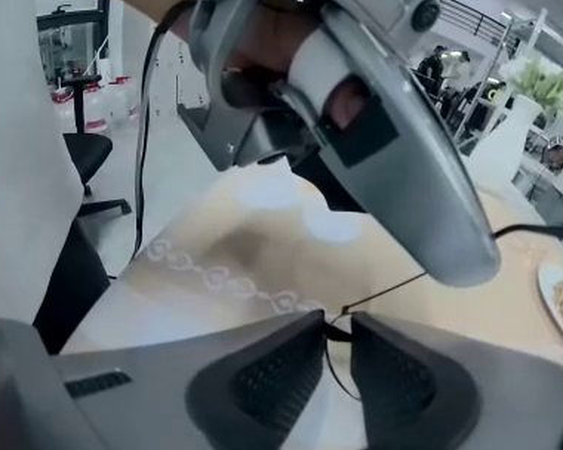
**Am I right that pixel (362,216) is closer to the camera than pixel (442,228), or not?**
no

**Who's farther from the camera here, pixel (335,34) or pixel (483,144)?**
Pixel (483,144) is more distant.

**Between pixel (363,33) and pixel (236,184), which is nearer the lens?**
Pixel (363,33) is nearer the lens.

